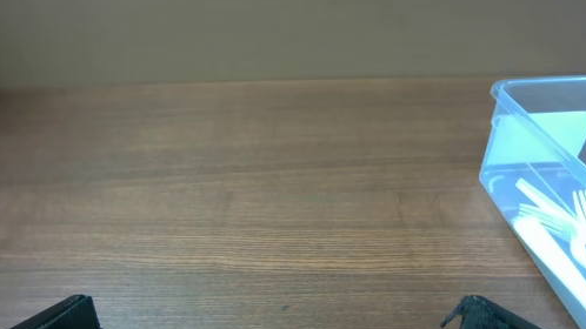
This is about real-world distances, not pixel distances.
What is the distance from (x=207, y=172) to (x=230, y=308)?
17.8 centimetres

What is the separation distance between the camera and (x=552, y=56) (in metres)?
0.589

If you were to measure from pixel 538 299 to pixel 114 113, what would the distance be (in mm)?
536

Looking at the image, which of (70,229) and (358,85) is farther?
(358,85)

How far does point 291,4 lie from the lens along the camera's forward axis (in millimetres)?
551

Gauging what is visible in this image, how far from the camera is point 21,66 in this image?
2.014 feet

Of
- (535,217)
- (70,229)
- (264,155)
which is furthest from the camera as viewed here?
(264,155)

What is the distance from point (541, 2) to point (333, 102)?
1.041 ft

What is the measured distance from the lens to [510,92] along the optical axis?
1.121ft

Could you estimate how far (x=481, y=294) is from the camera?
0.284 meters

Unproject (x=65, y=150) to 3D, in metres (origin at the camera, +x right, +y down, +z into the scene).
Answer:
(-0.283, -0.017, 0.464)

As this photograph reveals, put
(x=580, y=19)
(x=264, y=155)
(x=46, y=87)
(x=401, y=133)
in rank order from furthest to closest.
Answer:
(x=46, y=87) > (x=580, y=19) > (x=401, y=133) > (x=264, y=155)

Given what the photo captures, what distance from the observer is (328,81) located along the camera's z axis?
1.989 ft

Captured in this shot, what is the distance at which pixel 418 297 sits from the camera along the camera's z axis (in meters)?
0.282

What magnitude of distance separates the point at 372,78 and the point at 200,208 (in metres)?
0.370

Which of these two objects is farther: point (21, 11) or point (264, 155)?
point (21, 11)

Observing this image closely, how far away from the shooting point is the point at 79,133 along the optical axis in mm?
498

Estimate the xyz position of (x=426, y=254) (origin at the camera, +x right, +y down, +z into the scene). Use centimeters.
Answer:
(11.0, 7.5, 31.7)

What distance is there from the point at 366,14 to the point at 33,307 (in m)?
0.525

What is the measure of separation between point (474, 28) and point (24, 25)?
26.63 inches

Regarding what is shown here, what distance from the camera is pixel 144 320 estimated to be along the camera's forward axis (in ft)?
0.887

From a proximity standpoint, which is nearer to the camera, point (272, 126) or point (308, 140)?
point (308, 140)

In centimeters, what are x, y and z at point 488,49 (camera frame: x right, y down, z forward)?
(29.3, -17.1, 58.5)
